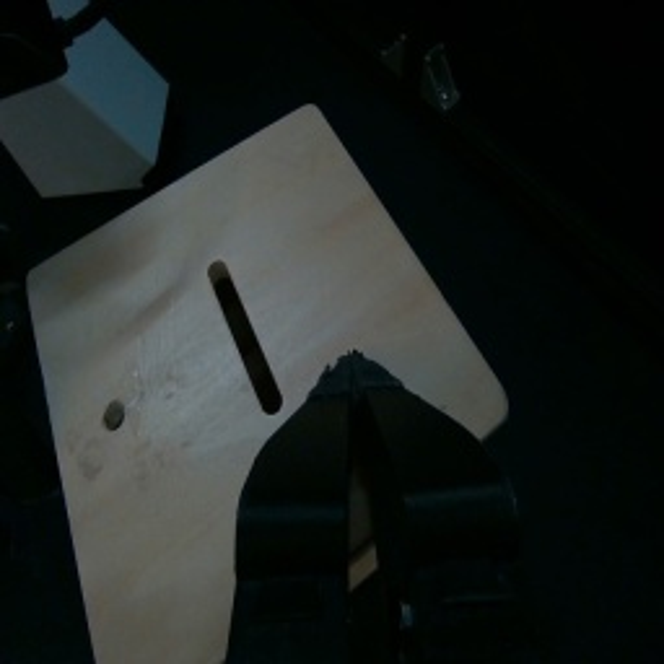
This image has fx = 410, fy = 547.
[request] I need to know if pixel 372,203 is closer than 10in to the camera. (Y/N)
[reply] Y
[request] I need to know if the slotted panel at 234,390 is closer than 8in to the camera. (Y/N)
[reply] Y
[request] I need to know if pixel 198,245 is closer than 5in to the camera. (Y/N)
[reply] N
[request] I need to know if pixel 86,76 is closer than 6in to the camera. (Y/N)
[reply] N
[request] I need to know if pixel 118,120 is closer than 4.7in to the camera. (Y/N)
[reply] N
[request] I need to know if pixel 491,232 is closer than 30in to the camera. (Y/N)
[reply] Y
